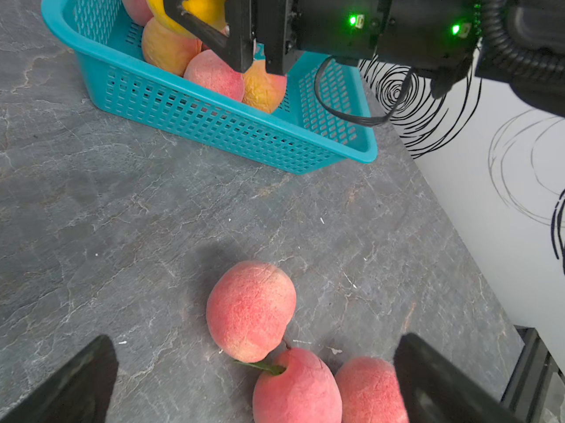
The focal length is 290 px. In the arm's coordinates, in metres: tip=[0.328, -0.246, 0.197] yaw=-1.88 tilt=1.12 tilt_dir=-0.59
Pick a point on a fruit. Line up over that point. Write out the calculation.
Fruit: pixel (253, 295)
Where the gripper would land: (136, 370)
Gap right in the image: about 0.069 m
Gap up in the image: about 0.048 m
Image right, in the arm's axes = (cos(yaw), sin(yaw)) = (cos(-1.88), sin(-1.88)) = (-0.304, -0.953)
Image up, in the arm's axes = (-sin(yaw), cos(yaw)) = (0.953, -0.304)
Move = gap right * image right + gap up * image up = 0.069 * (-0.304, -0.953) + 0.048 * (0.953, -0.304) = (0.025, -0.080) m
New position = tip + move = (0.328, -0.246) + (0.025, -0.080) = (0.353, -0.326) m
Length of the move = sqrt(0.025^2 + (-0.080)^2) = 0.084 m
Lined up to begin with (within 0.02 m)? 0.084 >= 0.02, so no
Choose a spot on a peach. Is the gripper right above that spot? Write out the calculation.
Peach: pixel (170, 50)
Where the gripper would land: (136, 370)
Gap right in the image: about -0.034 m, ignoring height (the point only appears right of the landing spot because of the viewpoint)
Gap up in the image: about 0.294 m
Image right, in the arm's axes = (cos(yaw), sin(yaw)) = (cos(-1.88), sin(-1.88)) = (-0.304, -0.953)
Image up, in the arm's axes = (-sin(yaw), cos(yaw)) = (0.953, -0.304)
Move = gap right * image right + gap up * image up = -0.034 * (-0.304, -0.953) + 0.294 * (0.953, -0.304) = (0.291, -0.057) m
New position = tip + move = (0.328, -0.246) + (0.291, -0.057) = (0.619, -0.303) m
Length of the move = sqrt(0.291^2 + (-0.057)^2) = 0.297 m
Lined up (within 0.02 m)? 0.297 >= 0.02, so no
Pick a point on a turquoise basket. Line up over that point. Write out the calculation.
Turquoise basket: pixel (299, 140)
Where the gripper would land: (136, 370)
Gap right in the image: about 0.112 m
Gap up in the image: about 0.202 m
Image right, in the arm's axes = (cos(yaw), sin(yaw)) = (cos(-1.88), sin(-1.88)) = (-0.304, -0.953)
Image up, in the arm's axes = (-sin(yaw), cos(yaw)) = (0.953, -0.304)
Move = gap right * image right + gap up * image up = 0.112 * (-0.304, -0.953) + 0.202 * (0.953, -0.304) = (0.158, -0.168) m
New position = tip + move = (0.328, -0.246) + (0.158, -0.168) = (0.486, -0.414) m
Length of the move = sqrt(0.158^2 + (-0.168)^2) = 0.231 m
Lined up to begin with (within 0.02 m)? 0.231 >= 0.02, so no
